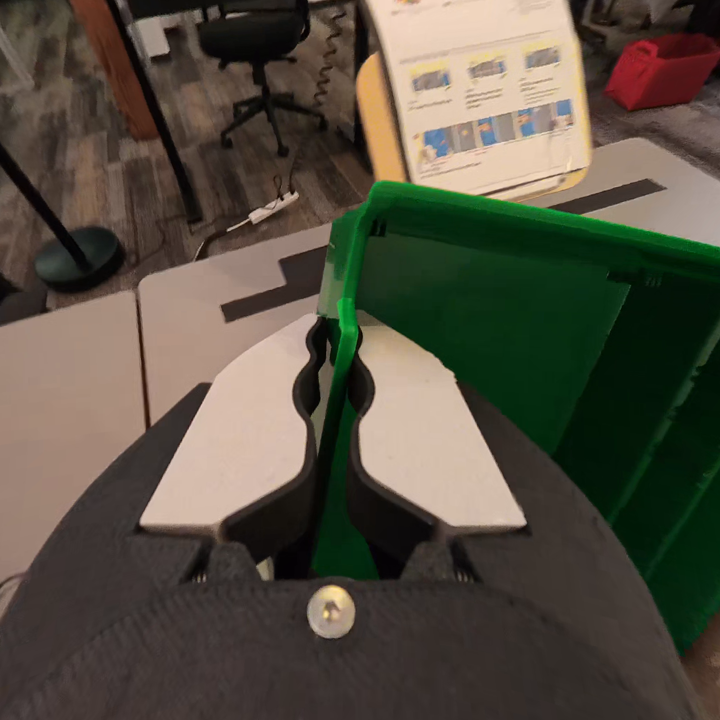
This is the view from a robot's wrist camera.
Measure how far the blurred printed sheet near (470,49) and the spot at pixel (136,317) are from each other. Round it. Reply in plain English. Going straight from the blurred printed sheet near (470,49) to the spot at pixel (136,317) covers 0.7m.
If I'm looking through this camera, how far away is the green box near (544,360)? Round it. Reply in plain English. The picture puts the green box near (544,360) at a depth of 0.2m.
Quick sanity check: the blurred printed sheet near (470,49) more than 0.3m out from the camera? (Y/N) Y
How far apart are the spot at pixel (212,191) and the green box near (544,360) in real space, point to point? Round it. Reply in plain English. The estimated distance from the green box near (544,360) to the spot at pixel (212,191) is 2.2m.
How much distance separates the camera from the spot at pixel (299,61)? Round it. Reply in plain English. The spot at pixel (299,61) is at a depth of 3.0m.
